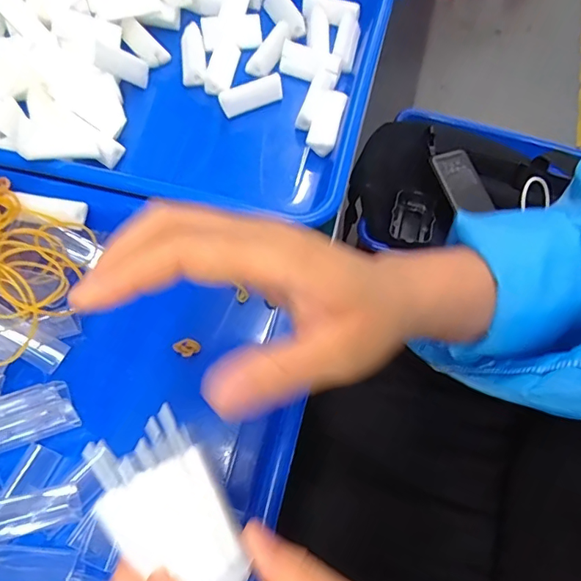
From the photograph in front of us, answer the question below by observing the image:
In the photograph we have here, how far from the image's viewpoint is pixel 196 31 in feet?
1.356

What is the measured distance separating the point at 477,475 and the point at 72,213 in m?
0.313

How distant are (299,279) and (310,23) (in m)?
0.301

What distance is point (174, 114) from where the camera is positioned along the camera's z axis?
1.330 feet

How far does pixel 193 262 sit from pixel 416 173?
1.862ft

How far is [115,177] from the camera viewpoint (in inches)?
13.06

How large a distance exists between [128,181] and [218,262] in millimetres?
177

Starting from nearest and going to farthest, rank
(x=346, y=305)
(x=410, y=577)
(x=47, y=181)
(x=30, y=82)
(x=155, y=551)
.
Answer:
(x=155, y=551), (x=346, y=305), (x=410, y=577), (x=47, y=181), (x=30, y=82)

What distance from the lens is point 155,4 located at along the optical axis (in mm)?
421

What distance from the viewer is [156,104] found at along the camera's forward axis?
1.341ft

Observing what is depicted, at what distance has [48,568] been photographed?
22.4 centimetres

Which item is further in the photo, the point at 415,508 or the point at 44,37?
the point at 44,37

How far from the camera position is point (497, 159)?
0.677 metres

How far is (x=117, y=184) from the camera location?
1.081ft

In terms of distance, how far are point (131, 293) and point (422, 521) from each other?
0.255 meters

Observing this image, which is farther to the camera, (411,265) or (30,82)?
(30,82)

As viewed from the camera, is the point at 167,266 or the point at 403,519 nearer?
the point at 167,266

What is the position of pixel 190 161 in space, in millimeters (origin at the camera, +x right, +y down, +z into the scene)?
(-74, -91, 387)

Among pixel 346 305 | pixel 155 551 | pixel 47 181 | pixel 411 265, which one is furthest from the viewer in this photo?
pixel 47 181

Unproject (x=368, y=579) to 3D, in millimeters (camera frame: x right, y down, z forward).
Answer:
(56, 208, 300)

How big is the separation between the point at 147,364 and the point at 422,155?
53.1 cm

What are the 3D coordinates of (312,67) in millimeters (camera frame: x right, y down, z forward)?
(19, -162, 396)

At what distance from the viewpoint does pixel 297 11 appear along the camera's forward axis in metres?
0.419
